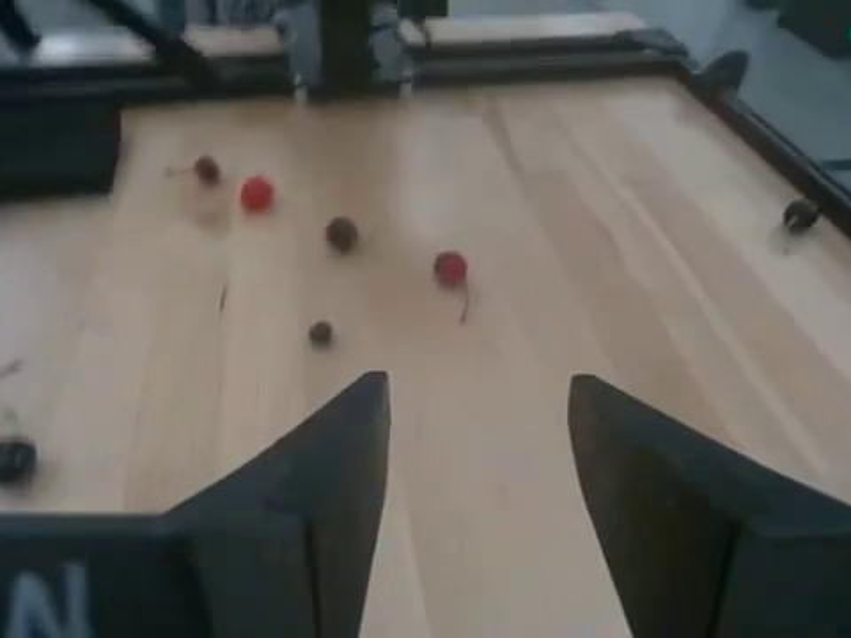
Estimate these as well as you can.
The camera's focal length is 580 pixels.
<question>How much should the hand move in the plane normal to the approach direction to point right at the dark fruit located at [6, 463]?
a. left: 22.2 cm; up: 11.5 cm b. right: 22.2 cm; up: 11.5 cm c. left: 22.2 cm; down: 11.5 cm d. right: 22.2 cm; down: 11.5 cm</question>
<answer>c.</answer>
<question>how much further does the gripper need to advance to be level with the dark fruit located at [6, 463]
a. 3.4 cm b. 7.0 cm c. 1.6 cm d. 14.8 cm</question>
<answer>d.</answer>
